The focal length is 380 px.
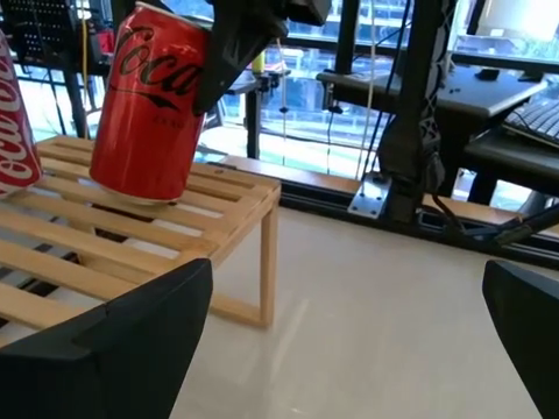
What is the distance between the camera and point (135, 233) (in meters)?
0.256

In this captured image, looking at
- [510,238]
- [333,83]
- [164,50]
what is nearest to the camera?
[164,50]

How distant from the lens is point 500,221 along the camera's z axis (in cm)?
63.6

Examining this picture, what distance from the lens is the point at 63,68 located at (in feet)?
7.101

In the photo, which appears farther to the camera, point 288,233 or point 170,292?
point 288,233

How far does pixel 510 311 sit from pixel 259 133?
97.51 inches

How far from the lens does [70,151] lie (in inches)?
14.65

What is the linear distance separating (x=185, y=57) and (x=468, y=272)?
0.466 metres

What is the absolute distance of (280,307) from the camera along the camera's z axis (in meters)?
0.446

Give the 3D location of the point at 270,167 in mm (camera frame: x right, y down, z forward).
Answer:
(-17, -90, 800)

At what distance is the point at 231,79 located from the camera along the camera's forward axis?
25.0 centimetres

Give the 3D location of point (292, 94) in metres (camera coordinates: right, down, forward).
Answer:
(0.102, -0.838, 2.761)

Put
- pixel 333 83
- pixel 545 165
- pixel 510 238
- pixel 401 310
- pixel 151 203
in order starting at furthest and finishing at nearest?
pixel 333 83
pixel 545 165
pixel 510 238
pixel 401 310
pixel 151 203

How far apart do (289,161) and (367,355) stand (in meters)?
2.340

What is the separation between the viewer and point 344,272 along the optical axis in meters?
0.508

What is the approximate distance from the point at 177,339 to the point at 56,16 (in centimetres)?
249.9

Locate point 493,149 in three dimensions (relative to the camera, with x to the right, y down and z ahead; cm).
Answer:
(48.0, -13.5, 81.7)

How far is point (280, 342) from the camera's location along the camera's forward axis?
399 millimetres

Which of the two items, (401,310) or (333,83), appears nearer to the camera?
(401,310)

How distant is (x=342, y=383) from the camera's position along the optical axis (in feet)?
1.169

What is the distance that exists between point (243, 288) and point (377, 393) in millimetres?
202

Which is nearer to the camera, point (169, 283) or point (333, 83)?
point (169, 283)

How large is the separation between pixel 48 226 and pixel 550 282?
0.912ft
